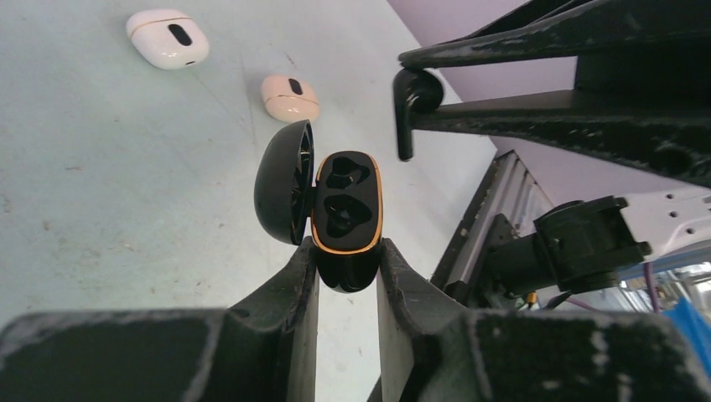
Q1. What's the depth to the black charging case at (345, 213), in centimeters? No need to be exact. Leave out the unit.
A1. 12

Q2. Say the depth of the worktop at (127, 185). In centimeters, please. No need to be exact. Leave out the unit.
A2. 22

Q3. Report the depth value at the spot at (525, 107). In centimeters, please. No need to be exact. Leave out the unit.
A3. 11

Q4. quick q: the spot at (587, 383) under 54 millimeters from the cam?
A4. Yes.

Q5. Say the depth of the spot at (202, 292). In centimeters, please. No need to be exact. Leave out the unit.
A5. 22

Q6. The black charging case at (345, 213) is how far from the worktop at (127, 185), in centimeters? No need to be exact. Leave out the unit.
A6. 18

